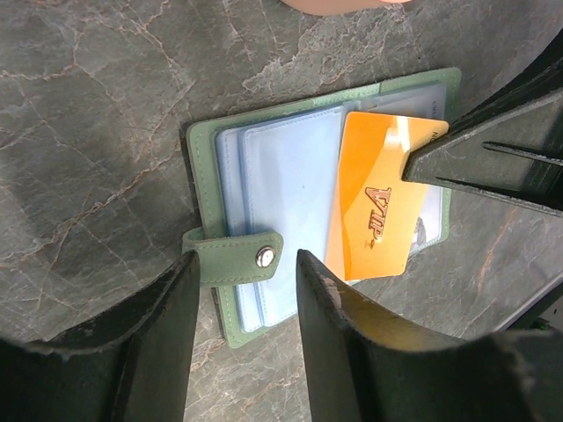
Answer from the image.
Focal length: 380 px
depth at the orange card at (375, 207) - 19 cm
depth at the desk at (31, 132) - 11 cm
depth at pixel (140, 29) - 12 cm
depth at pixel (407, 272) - 25 cm
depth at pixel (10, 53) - 10 cm
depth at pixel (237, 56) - 14 cm
